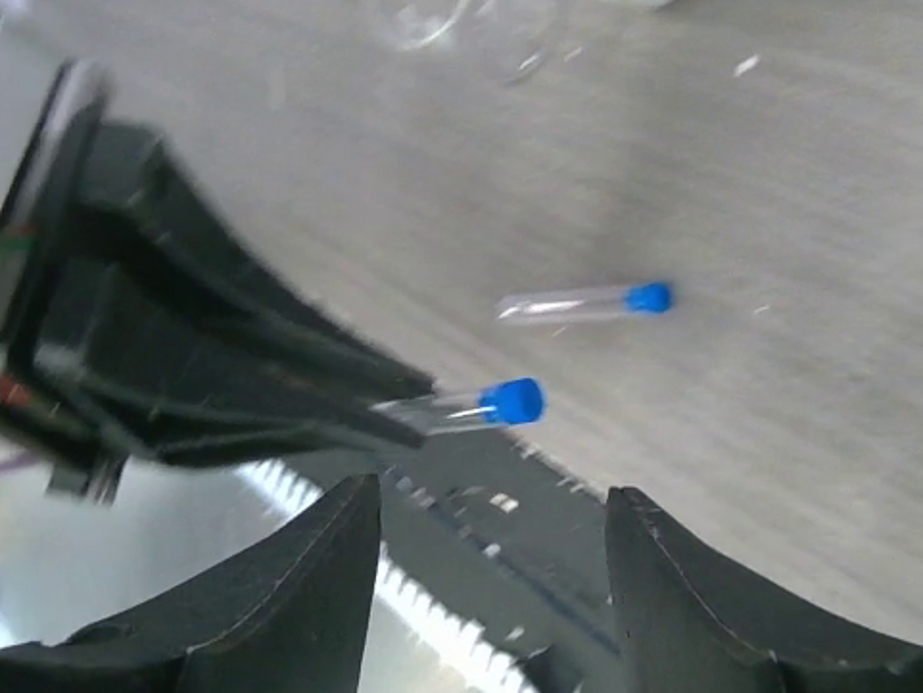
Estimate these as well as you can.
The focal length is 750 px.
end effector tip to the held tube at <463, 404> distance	7.3 cm
